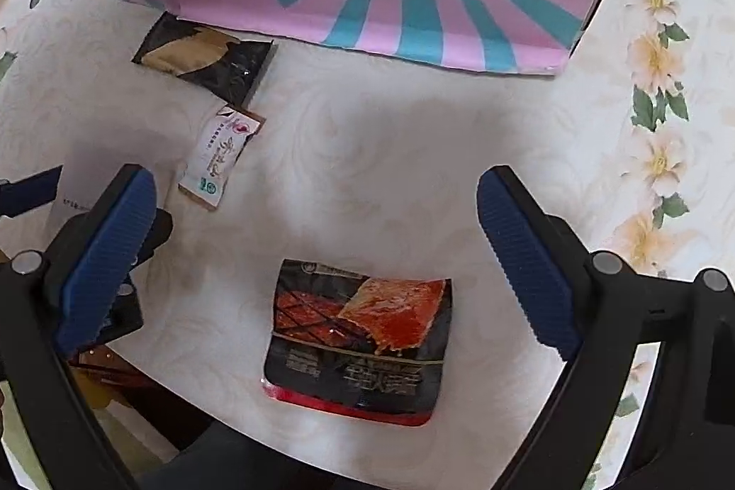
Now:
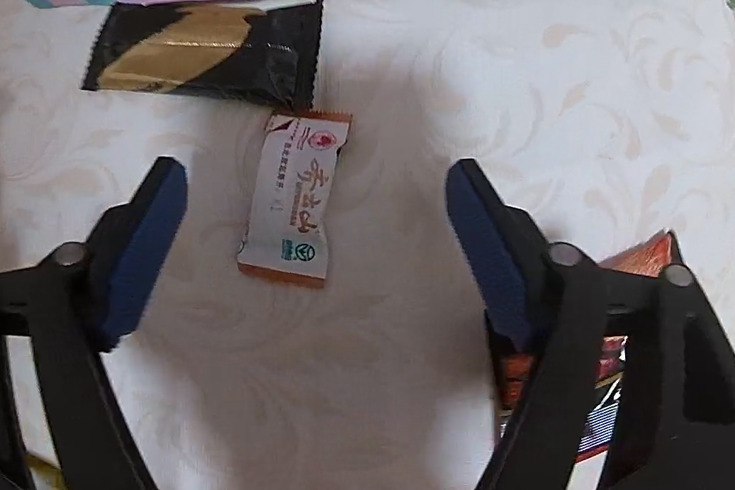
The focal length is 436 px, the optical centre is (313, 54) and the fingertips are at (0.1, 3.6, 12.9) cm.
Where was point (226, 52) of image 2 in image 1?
[210, 62]
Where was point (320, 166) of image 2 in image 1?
[233, 142]
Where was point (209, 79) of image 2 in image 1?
[198, 74]
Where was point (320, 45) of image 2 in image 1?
[266, 70]
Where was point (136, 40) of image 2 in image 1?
[167, 40]
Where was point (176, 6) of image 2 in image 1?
[195, 25]
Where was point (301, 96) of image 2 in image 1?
[241, 99]
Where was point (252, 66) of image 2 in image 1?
[222, 74]
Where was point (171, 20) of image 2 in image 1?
[189, 34]
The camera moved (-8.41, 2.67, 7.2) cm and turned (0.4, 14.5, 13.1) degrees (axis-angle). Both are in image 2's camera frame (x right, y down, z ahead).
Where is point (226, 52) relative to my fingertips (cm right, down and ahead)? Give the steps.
Match in image 1: (210, 62)
Lens distortion: small
With the camera's turn undone = (210, 62) rotated by (-0.4, -14.5, -13.1) degrees = (90, 105)
Parallax in x = 90 − 226 = -136 px
Pixels from centre = 90 − 313 = -223 px
Depth = (focal length × move right − pixels from centre × move ahead) ÷ parallax = (436 × (-8.41) − (-223) × 7.2) ÷ (-136) = (-3666.76 − (-1605.6)) ÷ (-136) = -2061.16 ÷ (-136) = 15.2 cm
Right of the camera = (x − centre x) × depth ÷ focal length = (226 − 313) × 15.2 ÷ 436 = -3.0 cm
Down from the camera = (y − centre y) × depth ÷ focal length = (52 − 54) × 15.2 ÷ 436 = -0.1 cm
From the fingertips = (right, down, depth) − fingertips = (-3.0, -0.1, 15.2) − (0.1, 3.6, 12.9) = (-3.1, -3.7, 2.3) cm
Is that point where the fingertips would close? no
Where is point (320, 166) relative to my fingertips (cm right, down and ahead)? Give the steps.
Match in image 1: (233, 142)
Lens distortion: small
With the camera's turn undone = (233, 142) rotated by (-0.4, -14.5, -13.1) degrees = (137, 182)
Parallax in x = 137 − 320 = -183 px
Pixels from centre = 137 − 313 = -176 px
Depth = (focal length × move right − pixels from centre × move ahead) ÷ parallax = (436 × (-8.41) − (-176) × 7.2) ÷ (-183) = (-3666.76 − (-1267.2)) ÷ (-183) = -2399.56 ÷ (-183) = 13.1 cm
Right of the camera = (x − centre x) × depth ÷ focal length = (320 − 313) × 13.1 ÷ 436 = 0.2 cm
Down from the camera = (y − centre y) × depth ÷ focal length = (166 − 54) × 13.1 ÷ 436 = 3.4 cm
From the fingertips = (right, down, depth) − fingertips = (0.2, 3.4, 13.1) − (0.1, 3.6, 12.9) = (0.1, -0.2, 0.2) cm
Is that point where the fingertips would close? yes
